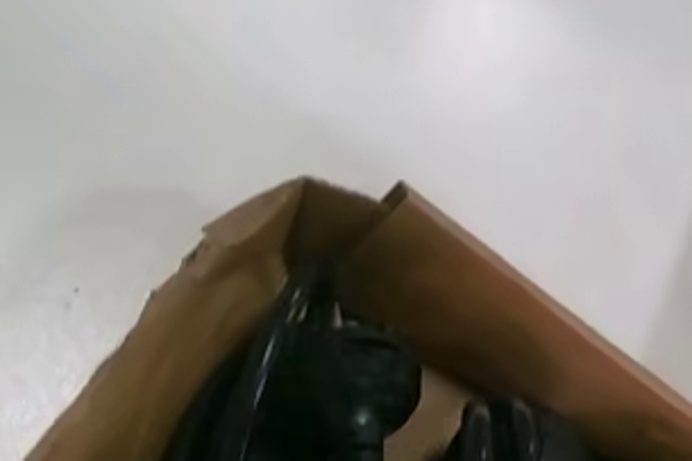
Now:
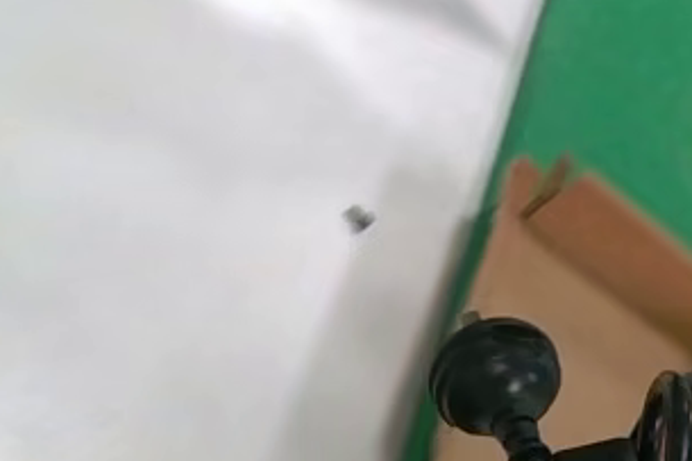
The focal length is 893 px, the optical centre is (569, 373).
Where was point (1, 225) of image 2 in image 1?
[455, 50]
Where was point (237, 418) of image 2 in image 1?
[635, 260]
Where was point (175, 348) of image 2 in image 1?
[587, 186]
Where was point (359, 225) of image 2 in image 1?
out of view
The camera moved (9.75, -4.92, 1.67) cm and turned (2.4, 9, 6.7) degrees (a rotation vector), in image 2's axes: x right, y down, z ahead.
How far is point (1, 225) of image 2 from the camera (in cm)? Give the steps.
Same point in image 1: (455, 50)
Lens distortion: too large to triangulate
Depth ≈ 32.6 cm
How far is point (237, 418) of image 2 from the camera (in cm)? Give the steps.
Same point in image 1: (635, 260)
Lens distortion: small
With the camera's turn undone = (635, 260) rotated by (-2.4, -9, -6.7) degrees = (483, 299)
Parallax in x = 483 - 237 = 246 px
Pixels from centre = 483 - 569 = -86 px
Depth = (focal length · move right - pixels from centre · move ahead) / parallax = (893 · 9.75 - (-86) · 1.67) / 246 = (8706.75 - (-143.62)) / 246 = 8850.37 / 246 = 36.0 cm
